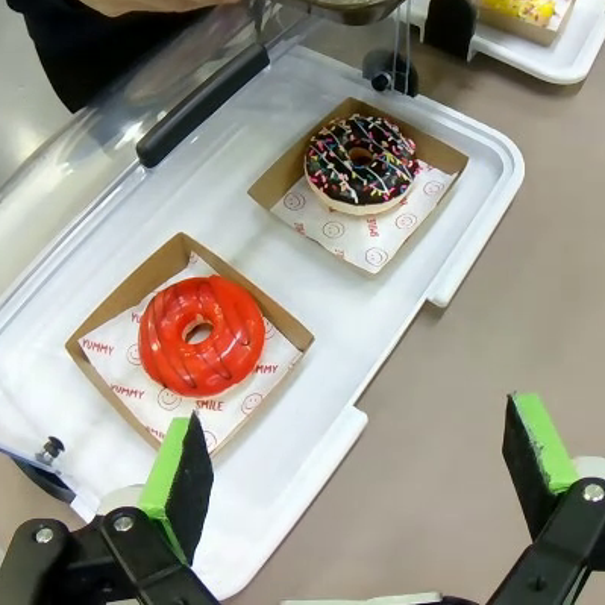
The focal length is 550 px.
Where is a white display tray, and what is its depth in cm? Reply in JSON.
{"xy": [25, 391], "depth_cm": 37.7}
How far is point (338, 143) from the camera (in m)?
0.454
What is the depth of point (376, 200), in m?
0.438
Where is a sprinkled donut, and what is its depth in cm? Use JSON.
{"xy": [361, 164], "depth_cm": 44.9}
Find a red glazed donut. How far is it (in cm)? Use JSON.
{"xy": [202, 369], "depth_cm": 35.8}
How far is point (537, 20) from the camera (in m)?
0.572
